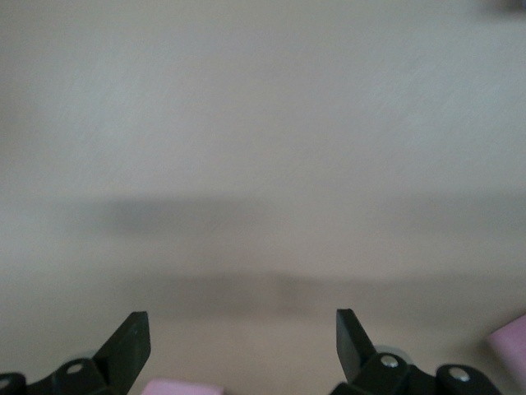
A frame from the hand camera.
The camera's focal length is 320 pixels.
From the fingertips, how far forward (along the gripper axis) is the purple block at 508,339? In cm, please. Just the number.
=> 6.6
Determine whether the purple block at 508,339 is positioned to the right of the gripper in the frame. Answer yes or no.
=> yes
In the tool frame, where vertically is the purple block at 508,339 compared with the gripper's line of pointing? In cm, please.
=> down: 5.4
